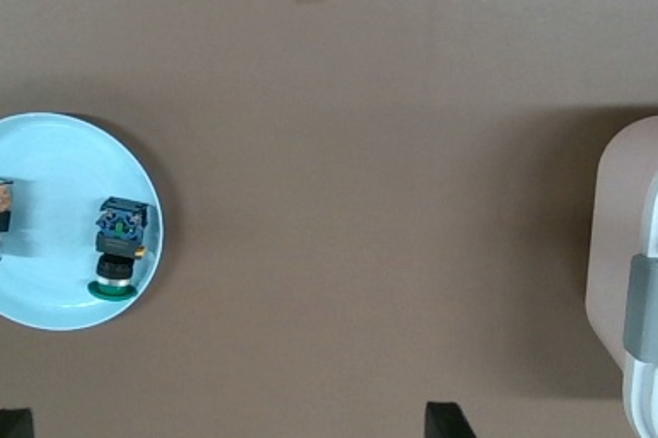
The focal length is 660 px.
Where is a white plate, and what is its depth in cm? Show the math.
Pixel: (63, 164)
Opposite edges: (50, 113), (50, 329)
Apparent size = 329 - 113 = 216 px
Actual size ≈ 18.2 cm
Distance = focal length · actual size / apparent size = 660 · 18.2 / 216 = 55.6 cm
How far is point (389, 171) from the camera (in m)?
0.526
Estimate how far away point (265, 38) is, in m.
0.505
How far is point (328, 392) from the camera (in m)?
0.574
